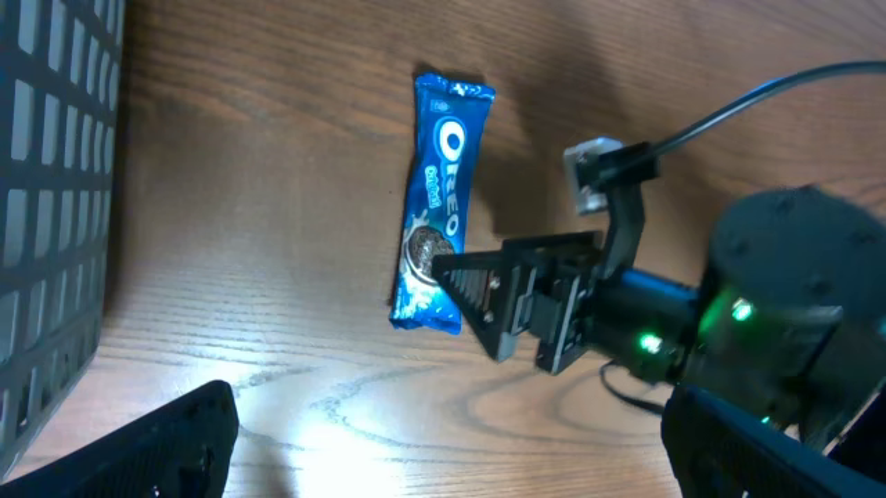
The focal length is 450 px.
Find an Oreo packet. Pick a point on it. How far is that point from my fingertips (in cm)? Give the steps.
Where the fingertips would meet: pixel (441, 409), depth ≈ 9.5 cm
Oreo packet: pixel (453, 103), depth ≈ 34.2 cm
Forward = object depth - fingertip depth = 34.2 - 9.5 = 24.7 cm
Right of the fingertips ≈ 0.6 cm
Down from the fingertips ≈ -14.6 cm
Total distance = √(forward² + right² + down²) = √(24.7² + 0.6² + (-14.6)²) = 28.7 cm
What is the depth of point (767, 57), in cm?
47.6
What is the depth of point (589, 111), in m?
0.41
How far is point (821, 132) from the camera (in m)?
0.51
